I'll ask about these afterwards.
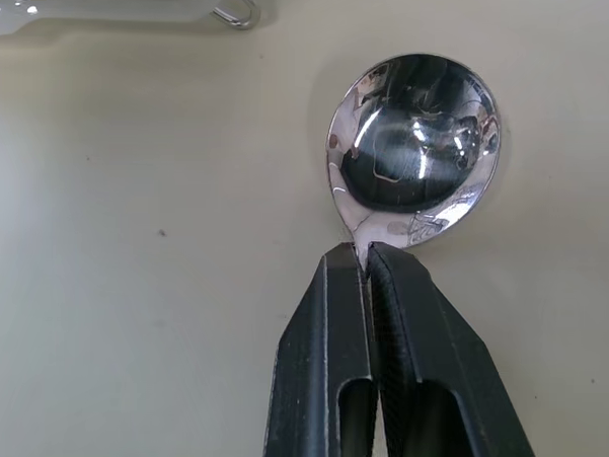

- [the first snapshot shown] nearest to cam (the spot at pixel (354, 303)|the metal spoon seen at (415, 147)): The spot at pixel (354, 303).
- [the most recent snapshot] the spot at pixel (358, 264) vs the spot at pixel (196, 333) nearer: The spot at pixel (358, 264).
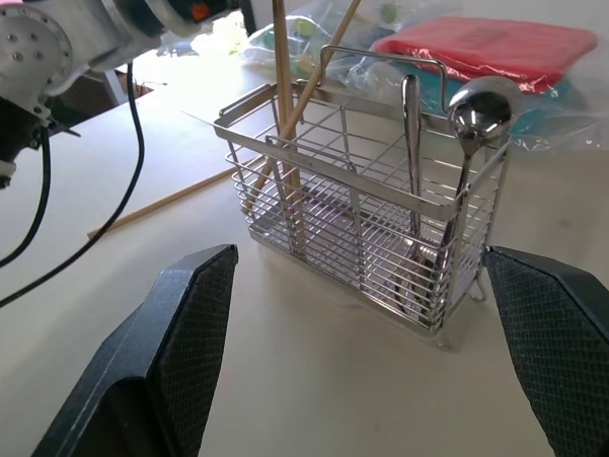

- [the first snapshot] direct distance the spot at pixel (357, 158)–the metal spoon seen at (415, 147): 0.6 inches.
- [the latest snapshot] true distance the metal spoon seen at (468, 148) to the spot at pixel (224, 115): 7.1 inches.
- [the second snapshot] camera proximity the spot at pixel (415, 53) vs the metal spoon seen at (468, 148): The metal spoon seen at (468, 148).
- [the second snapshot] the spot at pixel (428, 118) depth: 10.7 inches.
